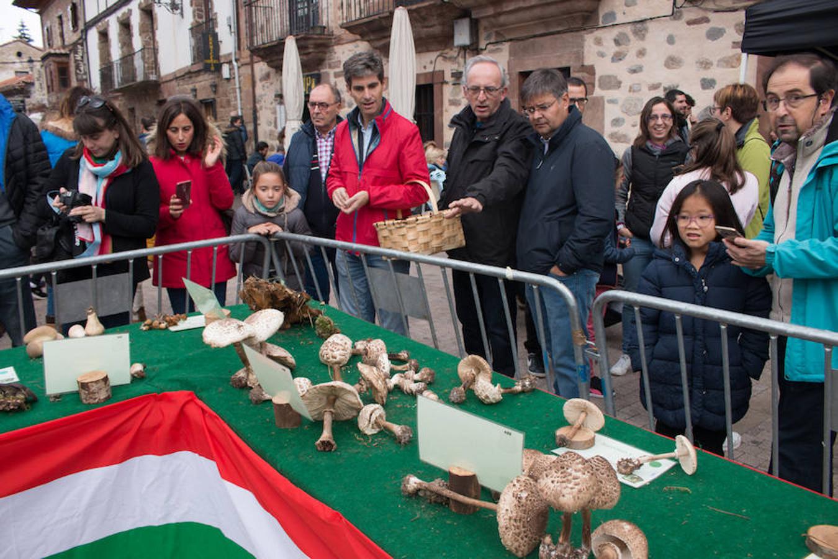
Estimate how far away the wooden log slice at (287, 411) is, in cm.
191.6
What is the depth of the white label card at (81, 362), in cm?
225.6
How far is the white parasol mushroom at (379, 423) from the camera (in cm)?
187.2
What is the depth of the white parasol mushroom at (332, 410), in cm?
183.6
